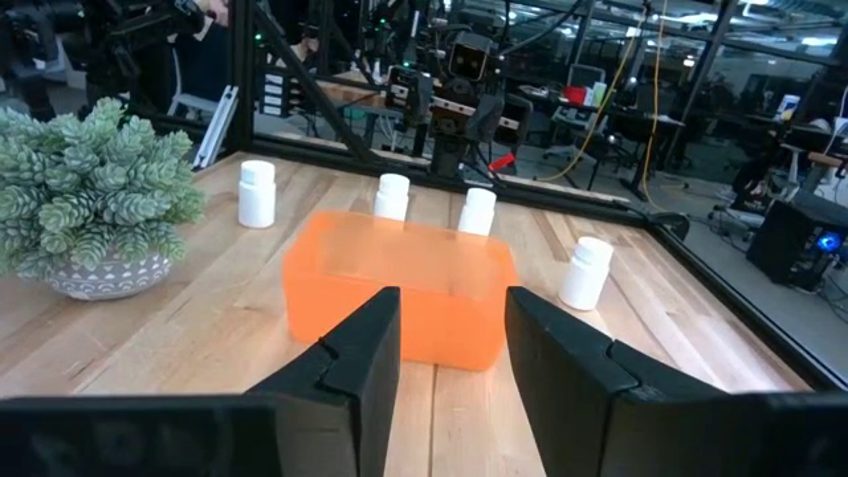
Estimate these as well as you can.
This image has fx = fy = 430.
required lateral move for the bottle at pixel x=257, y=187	left
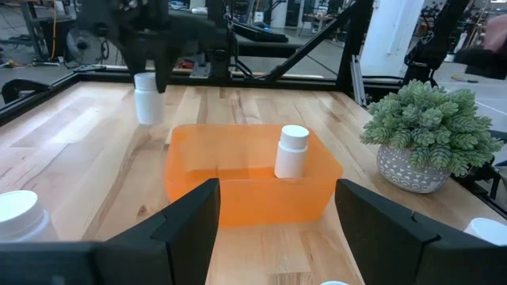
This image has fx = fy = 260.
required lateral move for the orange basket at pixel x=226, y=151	left
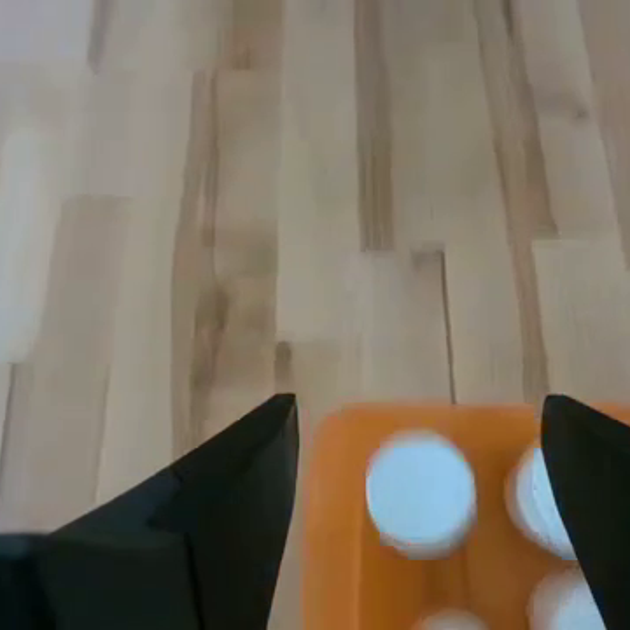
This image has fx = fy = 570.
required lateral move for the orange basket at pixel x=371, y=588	left
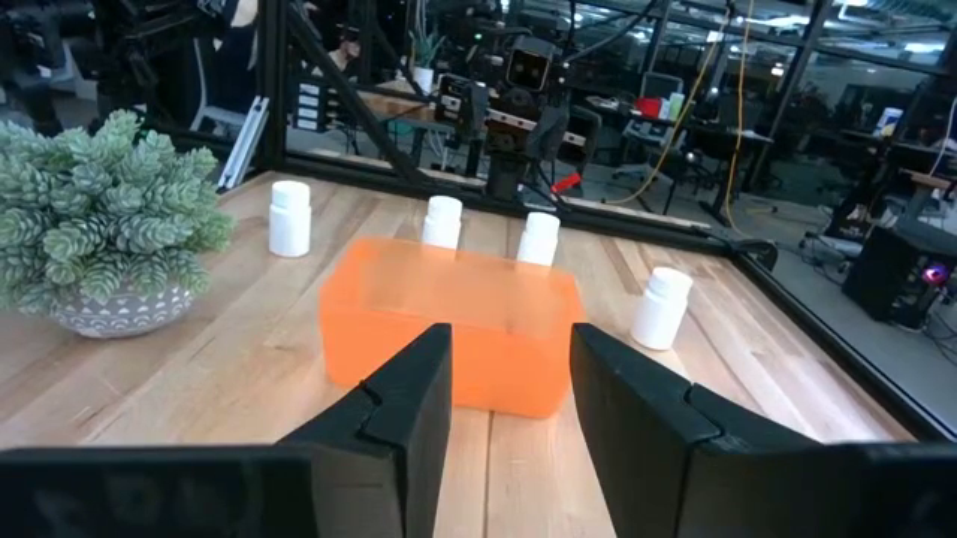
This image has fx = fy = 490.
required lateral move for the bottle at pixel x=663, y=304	right
